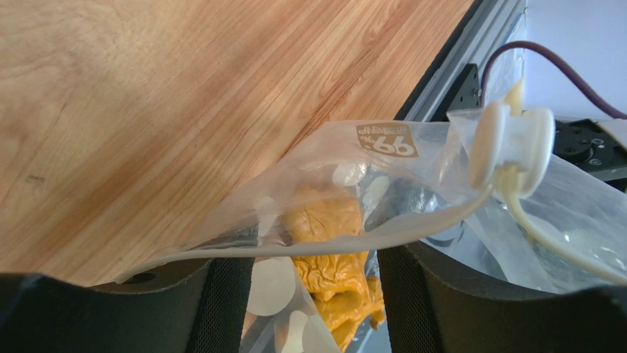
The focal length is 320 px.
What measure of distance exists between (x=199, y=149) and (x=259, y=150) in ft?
0.12

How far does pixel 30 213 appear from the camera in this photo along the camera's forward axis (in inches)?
4.30

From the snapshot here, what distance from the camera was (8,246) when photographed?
0.11m

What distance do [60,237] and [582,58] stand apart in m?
0.66

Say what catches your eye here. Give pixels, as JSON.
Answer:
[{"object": "orange food", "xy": [333, 276]}, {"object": "white zip slider", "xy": [512, 143]}]

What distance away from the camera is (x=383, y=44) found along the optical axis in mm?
237

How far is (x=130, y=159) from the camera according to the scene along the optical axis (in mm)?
128

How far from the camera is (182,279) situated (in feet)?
0.24

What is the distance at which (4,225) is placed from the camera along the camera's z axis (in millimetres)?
105

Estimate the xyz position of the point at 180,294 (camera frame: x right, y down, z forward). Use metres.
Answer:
(-0.028, 0.024, 0.065)

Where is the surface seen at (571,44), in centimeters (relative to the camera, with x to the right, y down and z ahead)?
(39.3, -20.8, 48.7)

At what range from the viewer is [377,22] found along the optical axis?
8.90 inches

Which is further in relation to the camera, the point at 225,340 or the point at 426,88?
the point at 426,88

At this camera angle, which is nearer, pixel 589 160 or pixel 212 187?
pixel 212 187

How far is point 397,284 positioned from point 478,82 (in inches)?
13.73

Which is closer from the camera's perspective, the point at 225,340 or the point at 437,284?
the point at 437,284

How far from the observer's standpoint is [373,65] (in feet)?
0.77

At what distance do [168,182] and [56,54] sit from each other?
0.199 feet
